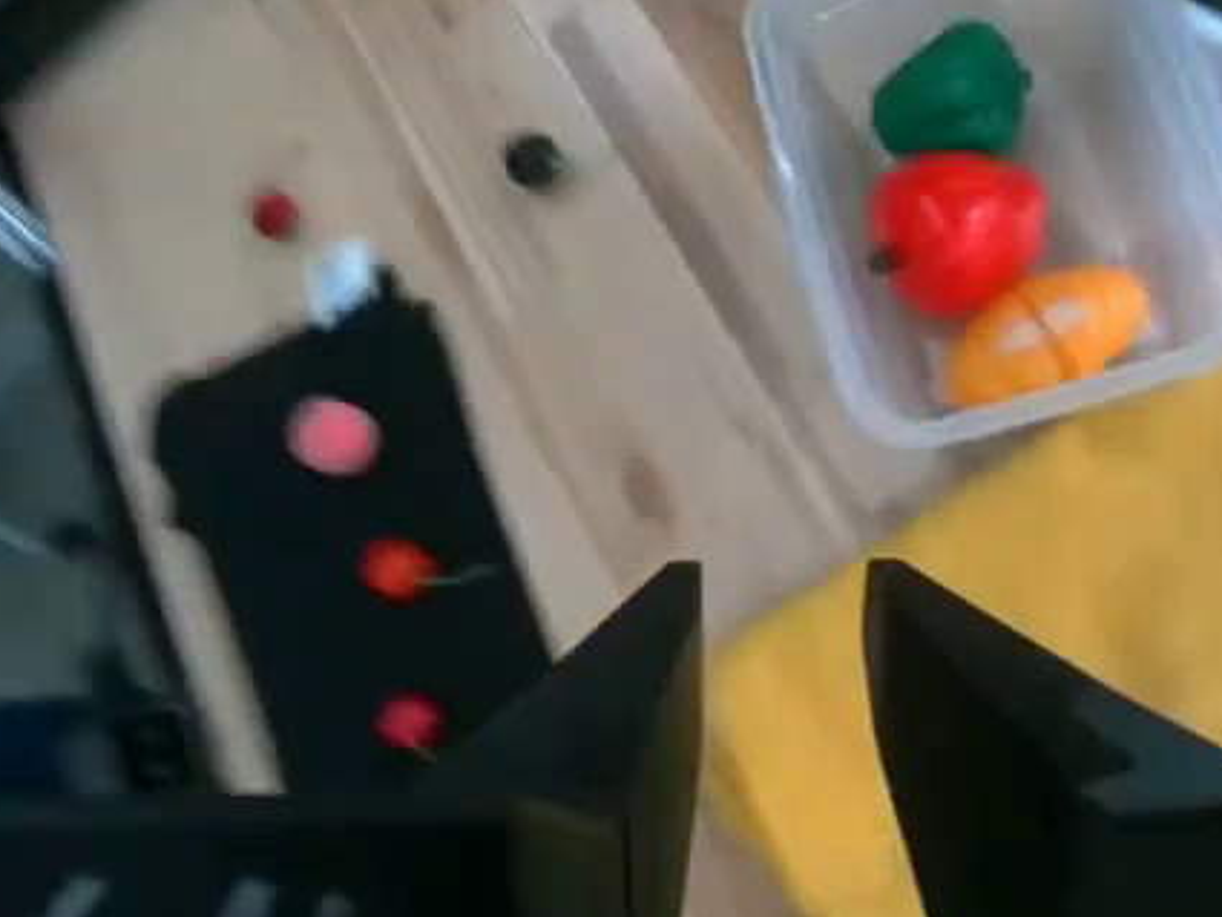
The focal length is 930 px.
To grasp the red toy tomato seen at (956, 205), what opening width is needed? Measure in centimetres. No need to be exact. 6
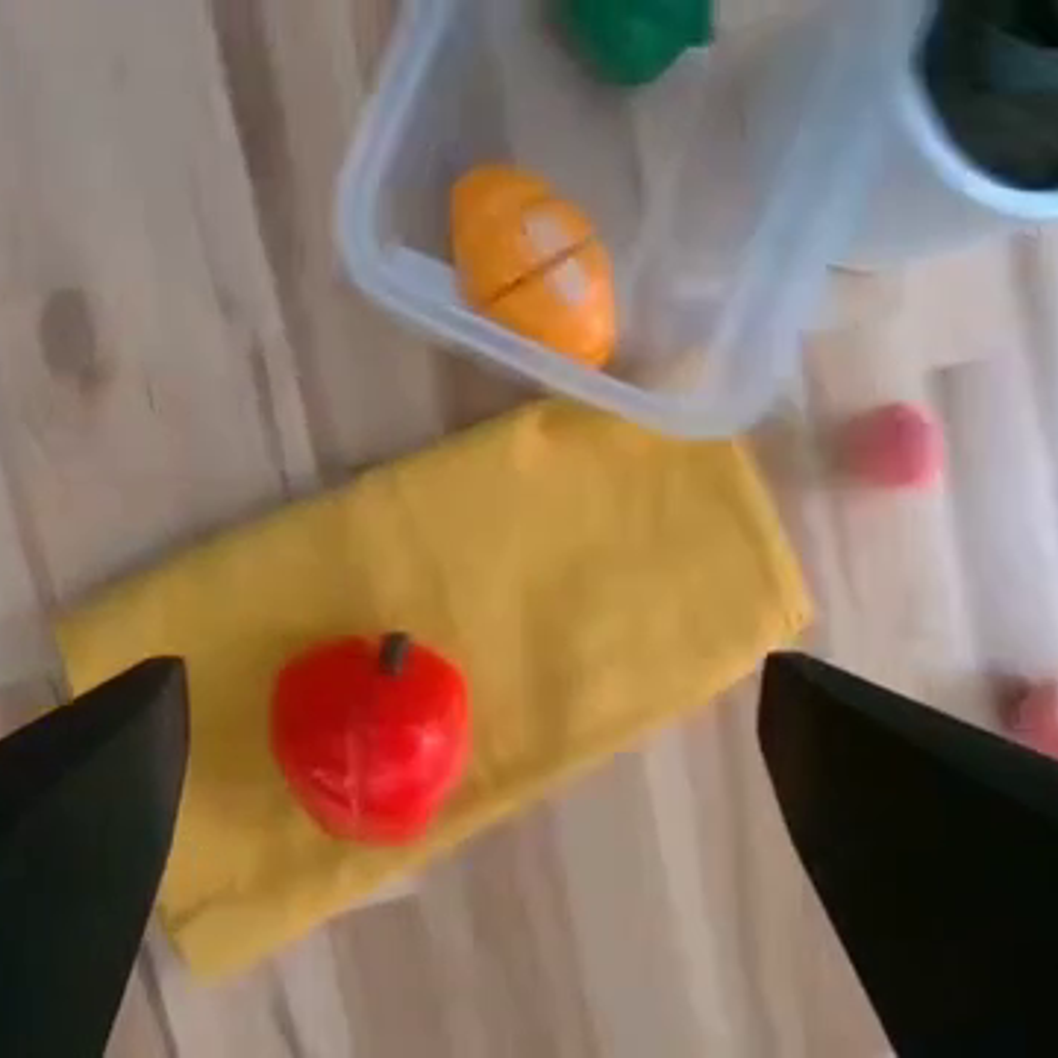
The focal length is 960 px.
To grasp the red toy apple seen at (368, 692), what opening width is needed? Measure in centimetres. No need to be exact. 6
